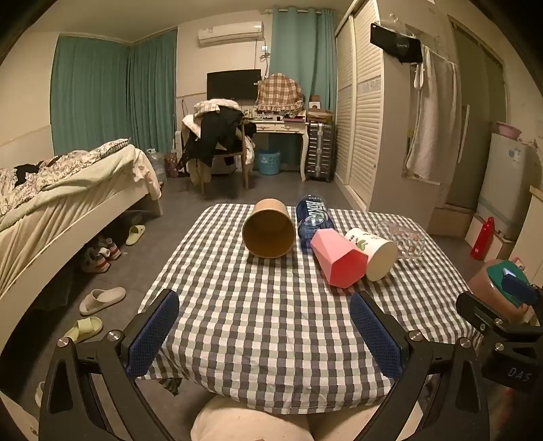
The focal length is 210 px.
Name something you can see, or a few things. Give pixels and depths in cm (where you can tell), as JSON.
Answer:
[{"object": "blue water bottle", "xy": [314, 215]}, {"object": "clear glass cup", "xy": [402, 237]}, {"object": "pink faceted cup", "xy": [337, 257], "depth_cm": 26.9}, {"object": "checked tablecloth", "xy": [258, 325], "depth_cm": 23.6}, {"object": "brown paper cup", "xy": [268, 229], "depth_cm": 40.7}, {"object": "white printed cup", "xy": [371, 252], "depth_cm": 27.8}]

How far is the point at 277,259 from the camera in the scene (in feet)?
1.157

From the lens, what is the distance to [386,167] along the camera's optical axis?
1.165 m

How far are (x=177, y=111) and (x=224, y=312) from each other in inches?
128.53

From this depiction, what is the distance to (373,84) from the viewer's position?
1.172 m

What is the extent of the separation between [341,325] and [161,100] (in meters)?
3.590

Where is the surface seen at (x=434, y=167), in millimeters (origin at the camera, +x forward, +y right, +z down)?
(1050, 1182, -449)

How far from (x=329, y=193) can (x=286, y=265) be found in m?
1.926

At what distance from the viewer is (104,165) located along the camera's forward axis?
0.917m

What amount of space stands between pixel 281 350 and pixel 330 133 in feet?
7.873

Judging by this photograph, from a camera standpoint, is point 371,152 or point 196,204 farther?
point 196,204

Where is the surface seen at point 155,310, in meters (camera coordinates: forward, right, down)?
(0.082, -0.050, 0.036)

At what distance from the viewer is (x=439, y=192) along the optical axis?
1190mm

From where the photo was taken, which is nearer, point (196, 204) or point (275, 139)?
point (196, 204)

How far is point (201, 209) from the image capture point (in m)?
1.748

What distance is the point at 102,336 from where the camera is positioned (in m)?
0.629

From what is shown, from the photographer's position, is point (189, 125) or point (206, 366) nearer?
point (206, 366)

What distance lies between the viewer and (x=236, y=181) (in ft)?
7.818
